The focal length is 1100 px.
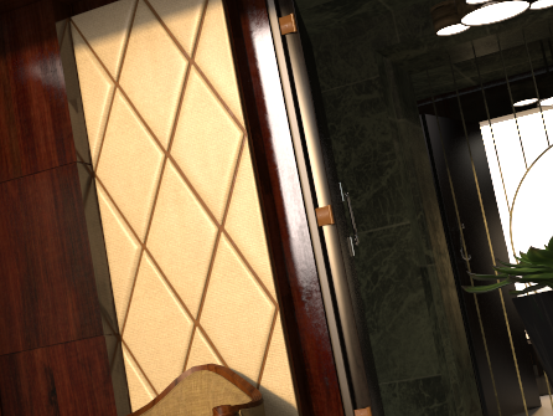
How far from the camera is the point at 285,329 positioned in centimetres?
361

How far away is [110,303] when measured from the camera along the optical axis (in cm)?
379

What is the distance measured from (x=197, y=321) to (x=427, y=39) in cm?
211

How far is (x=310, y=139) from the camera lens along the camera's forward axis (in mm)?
3770

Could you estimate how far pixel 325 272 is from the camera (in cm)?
370

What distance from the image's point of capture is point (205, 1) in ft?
12.3

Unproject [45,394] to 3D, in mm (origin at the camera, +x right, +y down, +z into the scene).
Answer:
(-803, 646, 3774)

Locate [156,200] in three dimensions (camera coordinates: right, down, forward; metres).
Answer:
(-0.41, -0.03, 3.78)

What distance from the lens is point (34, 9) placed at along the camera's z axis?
3.90 metres

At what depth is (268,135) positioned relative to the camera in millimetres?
3783

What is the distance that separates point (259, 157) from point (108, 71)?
64 centimetres

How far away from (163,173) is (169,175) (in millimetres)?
35

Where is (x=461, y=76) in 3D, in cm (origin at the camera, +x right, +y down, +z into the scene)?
(89, -63, 538)

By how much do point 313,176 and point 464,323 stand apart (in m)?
1.84

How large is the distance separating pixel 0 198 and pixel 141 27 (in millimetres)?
792

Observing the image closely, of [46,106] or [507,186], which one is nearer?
[46,106]

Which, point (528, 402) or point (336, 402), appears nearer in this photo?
point (336, 402)

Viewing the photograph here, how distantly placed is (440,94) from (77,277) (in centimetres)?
236

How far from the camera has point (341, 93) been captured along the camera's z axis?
207 inches

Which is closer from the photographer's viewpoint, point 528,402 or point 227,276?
point 227,276

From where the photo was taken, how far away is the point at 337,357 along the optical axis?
366 centimetres
